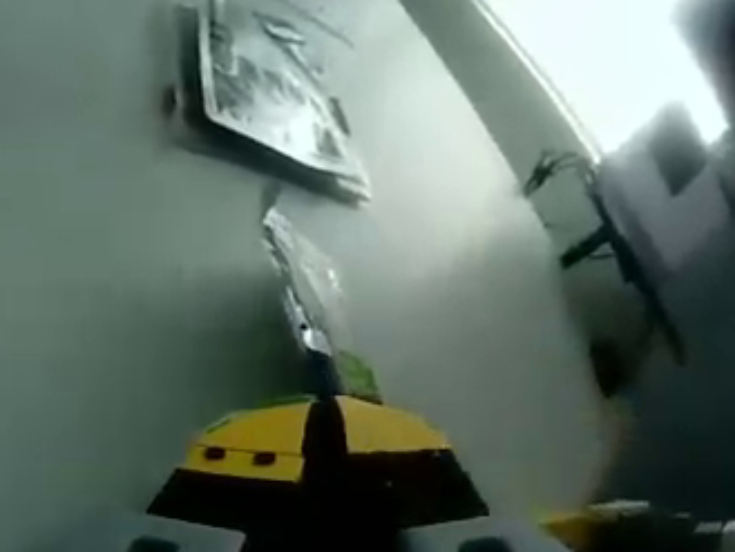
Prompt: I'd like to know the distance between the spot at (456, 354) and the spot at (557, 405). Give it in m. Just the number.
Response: 0.17

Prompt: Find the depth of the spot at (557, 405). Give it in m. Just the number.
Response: 0.42

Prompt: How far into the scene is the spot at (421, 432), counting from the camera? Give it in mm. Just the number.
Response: 100

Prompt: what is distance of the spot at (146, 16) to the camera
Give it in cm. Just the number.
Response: 26

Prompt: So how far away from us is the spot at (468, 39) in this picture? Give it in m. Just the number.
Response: 1.52

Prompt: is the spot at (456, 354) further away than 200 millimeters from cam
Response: yes

